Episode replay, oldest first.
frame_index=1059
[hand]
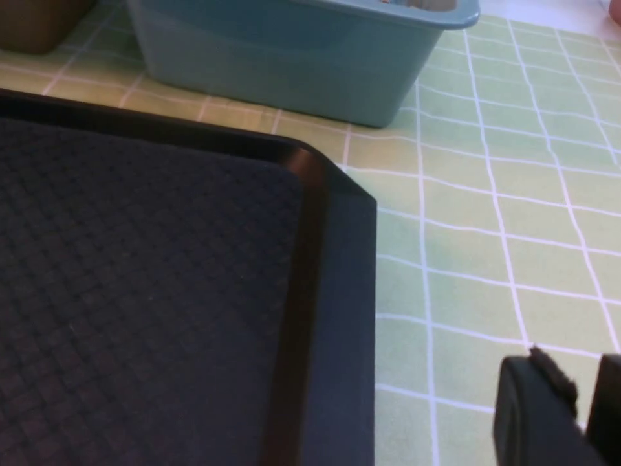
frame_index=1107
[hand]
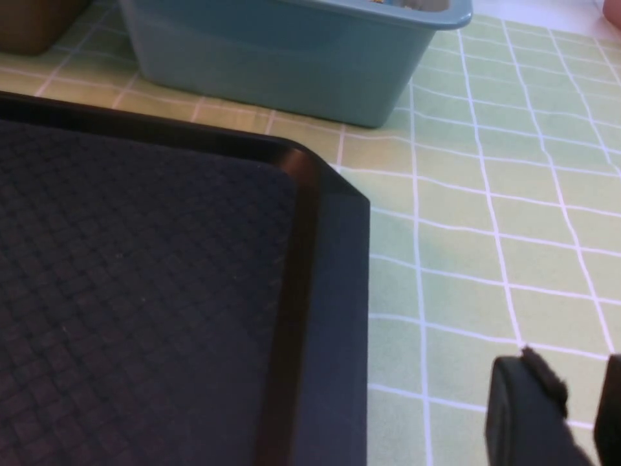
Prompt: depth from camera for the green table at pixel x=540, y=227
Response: 0.335 metres

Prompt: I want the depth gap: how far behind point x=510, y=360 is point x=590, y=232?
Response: 0.225 metres

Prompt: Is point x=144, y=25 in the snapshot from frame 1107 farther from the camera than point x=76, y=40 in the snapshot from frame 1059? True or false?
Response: false

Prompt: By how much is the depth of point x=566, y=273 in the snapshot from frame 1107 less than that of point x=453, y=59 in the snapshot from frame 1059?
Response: 0.177 metres

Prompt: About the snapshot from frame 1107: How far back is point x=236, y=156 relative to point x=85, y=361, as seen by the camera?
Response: 0.106 metres

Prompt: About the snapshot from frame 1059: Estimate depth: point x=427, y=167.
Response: 0.364 metres

